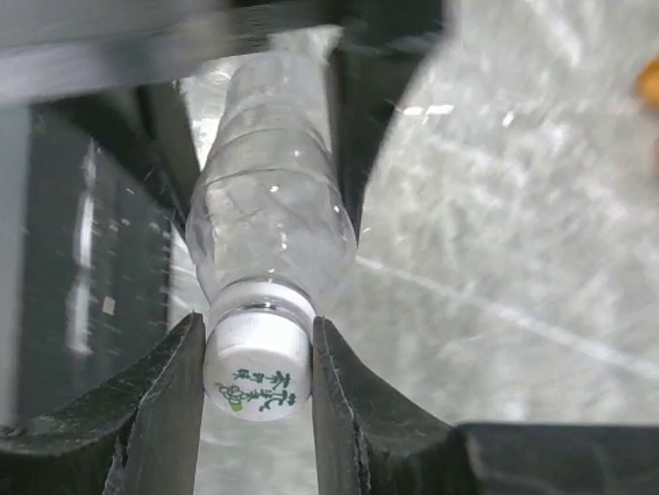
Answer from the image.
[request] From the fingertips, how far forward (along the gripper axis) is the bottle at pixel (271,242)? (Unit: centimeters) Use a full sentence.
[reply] In the gripper's forward direction, the gap from the tips to the bottle at pixel (271,242) measures 2.6 cm.
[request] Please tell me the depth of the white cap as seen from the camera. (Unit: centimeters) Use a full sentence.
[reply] In camera coordinates, the white cap has a depth of 13.2 cm.
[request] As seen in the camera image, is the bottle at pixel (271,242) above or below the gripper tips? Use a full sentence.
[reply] In the camera image, the bottle at pixel (271,242) is above the gripper tips.
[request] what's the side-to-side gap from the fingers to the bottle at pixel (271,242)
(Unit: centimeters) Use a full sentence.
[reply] In the left-right direction, the bottle at pixel (271,242) is displaced from the claw by 0.4 cm right.
